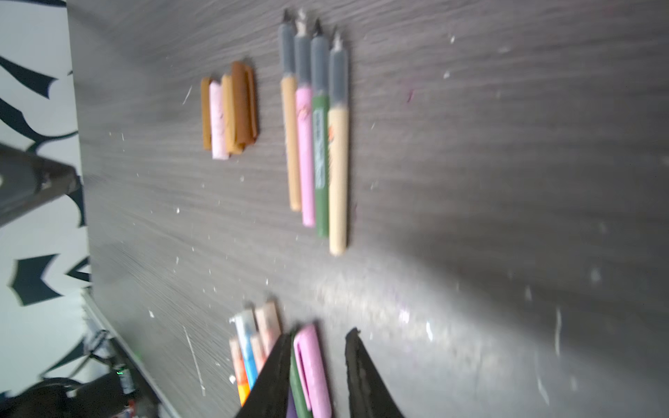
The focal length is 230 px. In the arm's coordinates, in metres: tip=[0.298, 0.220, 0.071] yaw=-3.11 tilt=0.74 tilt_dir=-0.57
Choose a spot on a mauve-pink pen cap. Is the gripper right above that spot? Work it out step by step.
Mauve-pink pen cap: at (310, 389)
Where the gripper would land: (375, 294)
Offset right in the picture ≈ -0.039 m
Offset up in the picture ≈ -0.067 m
Picture right, in the arm's axes = (cos(yaw), sin(yaw)) = (cos(-3.11), sin(-3.11)) = (-1.000, -0.032)
Picture up, in the arm's axes = (-sin(yaw), cos(yaw)) = (0.032, -1.000)
Move = offset right × picture right + offset up × picture up = -0.039 × (-1.000, -0.032) + (-0.067) × (0.032, -1.000) = (0.037, 0.068) m
New position = tip + move = (0.298, 0.220) + (0.037, 0.068) = (0.335, 0.288) m
Length of the move = √(0.037² + 0.068²) = 0.077 m
Lined up (within 0.02 m)? 0.077 ≥ 0.02, so no
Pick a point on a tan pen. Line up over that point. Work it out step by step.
Tan pen: at (338, 115)
Where the gripper would land: (375, 294)
Offset right in the picture ≈ -0.019 m
Offset up in the picture ≈ 0.099 m
Picture right, in the arm's axes = (cos(yaw), sin(yaw)) = (cos(-3.11), sin(-3.11)) = (-1.000, -0.032)
Picture up, in the arm's axes = (-sin(yaw), cos(yaw)) = (0.032, -1.000)
Move = offset right × picture right + offset up × picture up = -0.019 × (-1.000, -0.032) + 0.099 × (0.032, -1.000) = (0.022, -0.098) m
New position = tip + move = (0.298, 0.220) + (0.022, -0.098) = (0.320, 0.122) m
Length of the move = √(0.022² + (-0.098)²) = 0.100 m
Already lined up (within 0.02 m)? 0.100 ≥ 0.02, so no
